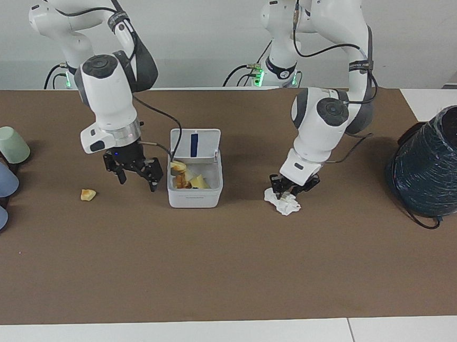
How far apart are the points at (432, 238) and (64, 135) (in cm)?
116.4
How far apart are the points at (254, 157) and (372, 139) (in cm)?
42.3
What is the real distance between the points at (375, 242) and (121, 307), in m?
0.70
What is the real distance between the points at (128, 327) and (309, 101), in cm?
68.1
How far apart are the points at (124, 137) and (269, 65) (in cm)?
85.6
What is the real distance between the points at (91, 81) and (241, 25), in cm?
135.9
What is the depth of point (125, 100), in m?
0.65
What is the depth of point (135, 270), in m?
0.85
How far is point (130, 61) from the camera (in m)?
0.70
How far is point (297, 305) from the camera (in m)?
0.80
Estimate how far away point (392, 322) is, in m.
0.79
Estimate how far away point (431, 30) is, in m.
1.84
